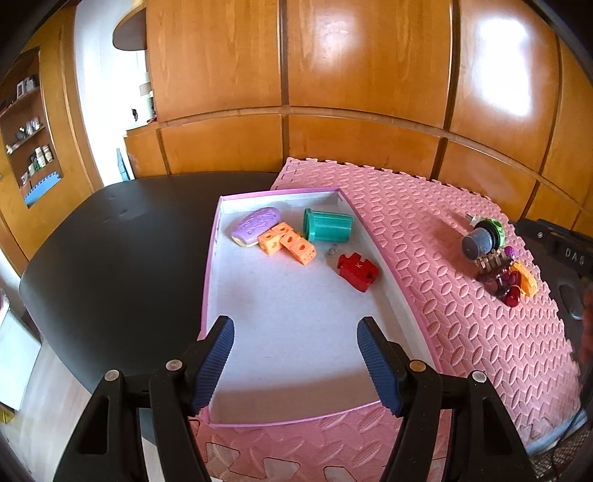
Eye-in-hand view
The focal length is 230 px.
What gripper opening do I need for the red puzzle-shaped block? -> Roughly 0.032 m
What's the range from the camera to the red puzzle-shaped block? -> Roughly 0.236 m
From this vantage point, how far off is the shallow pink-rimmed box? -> Roughly 0.205 m
